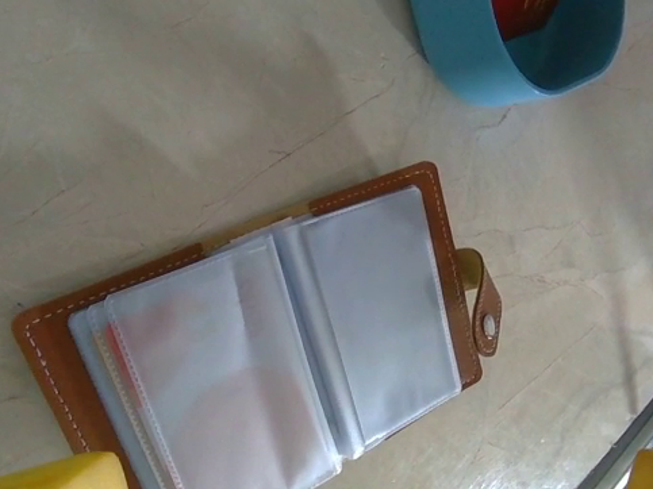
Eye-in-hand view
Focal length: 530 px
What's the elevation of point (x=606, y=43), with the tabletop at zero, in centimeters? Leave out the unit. 4.0
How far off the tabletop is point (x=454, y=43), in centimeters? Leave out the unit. 2.2
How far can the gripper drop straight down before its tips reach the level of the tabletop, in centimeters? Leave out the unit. 10.5
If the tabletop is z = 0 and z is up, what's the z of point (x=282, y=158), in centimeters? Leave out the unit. 0.0
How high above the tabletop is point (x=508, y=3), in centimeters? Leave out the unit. 1.9
